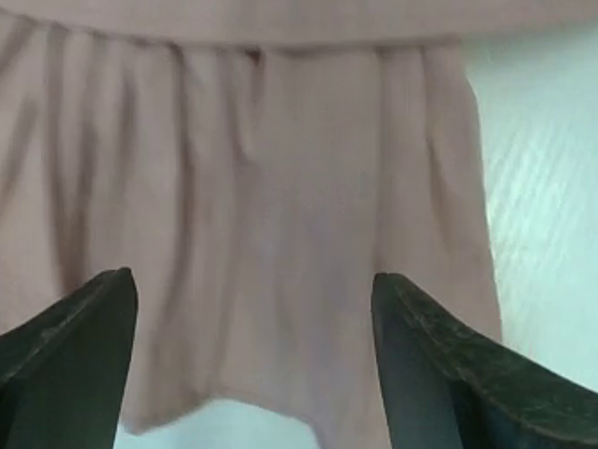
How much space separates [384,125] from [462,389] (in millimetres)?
130

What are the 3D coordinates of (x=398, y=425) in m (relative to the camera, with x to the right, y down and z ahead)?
(0.017, 0.034, 0.120)

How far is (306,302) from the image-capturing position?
0.22 metres

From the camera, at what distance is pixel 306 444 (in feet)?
0.78

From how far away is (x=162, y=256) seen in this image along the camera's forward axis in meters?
0.22

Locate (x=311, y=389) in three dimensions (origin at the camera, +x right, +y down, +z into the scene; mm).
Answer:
(4, 54, 228)

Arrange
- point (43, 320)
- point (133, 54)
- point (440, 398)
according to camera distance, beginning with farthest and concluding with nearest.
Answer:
point (133, 54) → point (43, 320) → point (440, 398)

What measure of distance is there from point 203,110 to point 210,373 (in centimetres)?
9.0

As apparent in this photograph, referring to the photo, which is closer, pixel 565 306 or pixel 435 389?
pixel 435 389

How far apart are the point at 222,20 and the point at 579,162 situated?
0.371 ft

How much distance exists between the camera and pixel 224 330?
229 mm

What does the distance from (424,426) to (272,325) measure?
13.1 centimetres

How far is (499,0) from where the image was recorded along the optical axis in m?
0.19

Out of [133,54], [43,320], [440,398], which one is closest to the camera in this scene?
[440,398]

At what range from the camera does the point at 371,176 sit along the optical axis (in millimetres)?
207

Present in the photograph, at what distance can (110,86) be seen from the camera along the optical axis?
202 millimetres

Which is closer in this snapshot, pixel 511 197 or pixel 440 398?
pixel 440 398

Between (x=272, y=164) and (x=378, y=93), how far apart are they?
0.125 feet

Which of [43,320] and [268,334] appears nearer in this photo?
[43,320]

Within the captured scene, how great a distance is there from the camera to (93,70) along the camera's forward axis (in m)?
0.20

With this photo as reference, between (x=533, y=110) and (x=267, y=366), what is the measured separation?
11.7 centimetres

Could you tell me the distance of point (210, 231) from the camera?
220 mm

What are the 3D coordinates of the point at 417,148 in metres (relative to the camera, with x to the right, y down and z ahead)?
(0.035, -0.023, 0.204)
